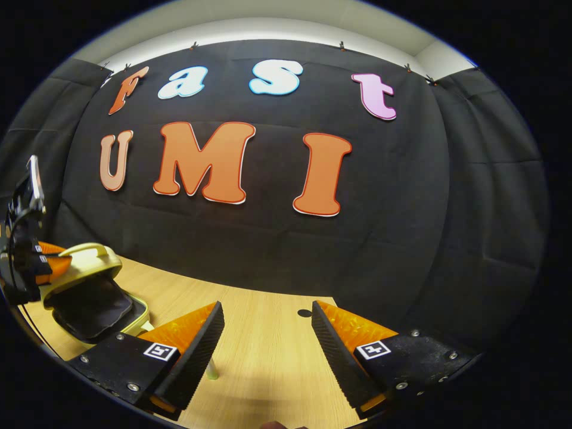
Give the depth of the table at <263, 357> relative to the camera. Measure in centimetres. 35.9 cm
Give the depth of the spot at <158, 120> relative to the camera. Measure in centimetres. 51.8 cm
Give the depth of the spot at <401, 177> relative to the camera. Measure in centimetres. 55.6 cm
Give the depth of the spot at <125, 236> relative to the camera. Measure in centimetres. 61.5 cm
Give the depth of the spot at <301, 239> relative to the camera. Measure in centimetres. 60.7 cm
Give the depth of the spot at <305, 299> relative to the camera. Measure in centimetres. 67.4 cm
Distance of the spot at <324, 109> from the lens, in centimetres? 51.4 cm
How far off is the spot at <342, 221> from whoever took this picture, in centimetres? 59.2 cm
